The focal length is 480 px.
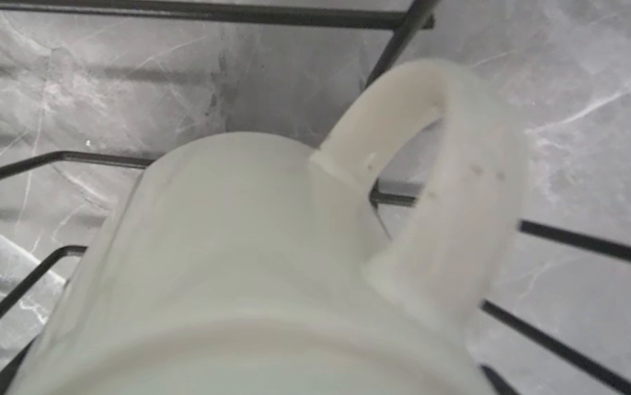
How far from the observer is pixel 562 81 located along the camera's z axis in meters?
0.177

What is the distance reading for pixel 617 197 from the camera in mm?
186

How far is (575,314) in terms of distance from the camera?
0.632 feet

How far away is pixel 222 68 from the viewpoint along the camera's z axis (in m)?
0.164

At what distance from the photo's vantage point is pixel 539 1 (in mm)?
171

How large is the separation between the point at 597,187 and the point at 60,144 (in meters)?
0.189

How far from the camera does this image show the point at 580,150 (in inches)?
7.16

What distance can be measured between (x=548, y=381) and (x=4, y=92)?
0.713ft

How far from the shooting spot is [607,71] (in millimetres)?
178

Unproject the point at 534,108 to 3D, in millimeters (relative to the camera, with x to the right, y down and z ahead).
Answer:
(73, -30, 178)

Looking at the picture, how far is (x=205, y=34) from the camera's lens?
16.1 cm

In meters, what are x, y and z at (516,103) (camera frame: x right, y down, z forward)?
(0.067, -0.032, 0.177)

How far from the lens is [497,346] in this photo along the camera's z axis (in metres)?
0.193

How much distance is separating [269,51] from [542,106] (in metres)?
0.095

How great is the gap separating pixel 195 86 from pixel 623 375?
0.176m

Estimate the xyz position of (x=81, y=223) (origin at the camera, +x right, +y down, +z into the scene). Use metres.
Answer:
(-0.086, 0.009, 0.169)

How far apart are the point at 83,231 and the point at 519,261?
6.12 inches

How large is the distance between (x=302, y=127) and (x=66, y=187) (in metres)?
0.089
